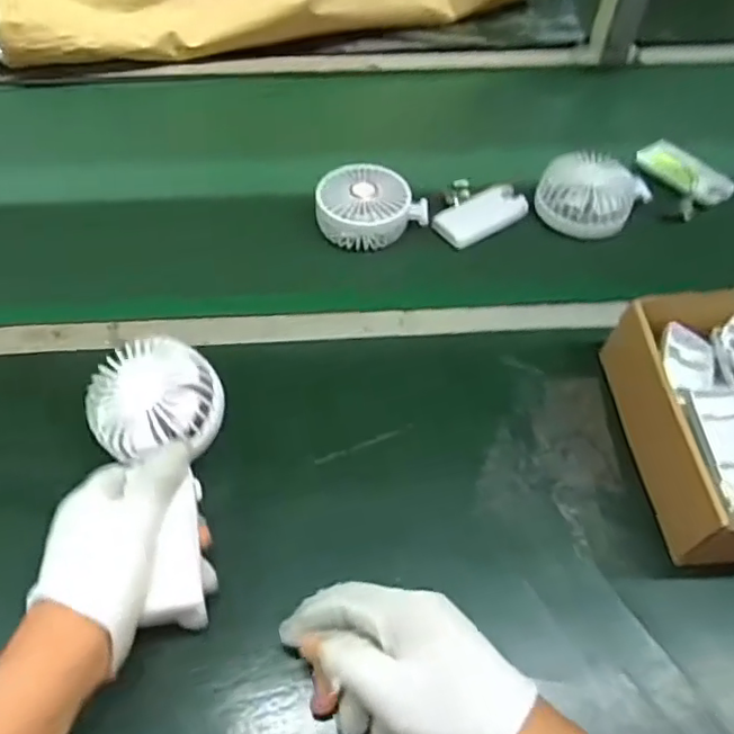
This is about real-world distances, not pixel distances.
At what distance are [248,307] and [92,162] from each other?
21.5 cm

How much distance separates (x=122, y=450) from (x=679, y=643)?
1.214ft

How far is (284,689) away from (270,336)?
258 mm

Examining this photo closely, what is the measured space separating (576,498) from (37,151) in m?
0.59

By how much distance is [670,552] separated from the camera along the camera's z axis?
45.7 centimetres

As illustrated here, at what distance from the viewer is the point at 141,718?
1.246ft

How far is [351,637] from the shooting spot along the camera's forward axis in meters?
0.36

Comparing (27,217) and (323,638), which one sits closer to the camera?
(323,638)

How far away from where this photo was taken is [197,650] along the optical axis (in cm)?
40.0

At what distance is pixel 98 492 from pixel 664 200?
0.58 metres

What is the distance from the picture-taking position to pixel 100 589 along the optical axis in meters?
0.35

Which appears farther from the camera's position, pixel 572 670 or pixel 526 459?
pixel 526 459

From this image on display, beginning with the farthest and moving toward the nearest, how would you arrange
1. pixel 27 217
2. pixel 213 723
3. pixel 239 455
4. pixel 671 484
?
pixel 27 217 → pixel 239 455 → pixel 671 484 → pixel 213 723

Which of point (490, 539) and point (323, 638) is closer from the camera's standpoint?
point (323, 638)

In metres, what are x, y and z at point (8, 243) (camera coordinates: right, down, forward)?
(-0.374, -0.128, 0.662)

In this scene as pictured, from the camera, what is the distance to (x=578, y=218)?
625 mm

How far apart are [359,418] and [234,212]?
0.29 m

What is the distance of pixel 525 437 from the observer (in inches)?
19.73

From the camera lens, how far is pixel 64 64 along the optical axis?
779 mm

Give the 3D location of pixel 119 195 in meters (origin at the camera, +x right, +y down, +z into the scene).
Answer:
(-0.256, -0.178, 0.663)

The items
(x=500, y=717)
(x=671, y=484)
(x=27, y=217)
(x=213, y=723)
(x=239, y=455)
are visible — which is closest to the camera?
(x=500, y=717)

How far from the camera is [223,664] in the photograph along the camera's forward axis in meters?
0.40

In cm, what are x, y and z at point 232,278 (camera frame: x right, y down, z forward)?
(-14.2, -9.3, 68.4)
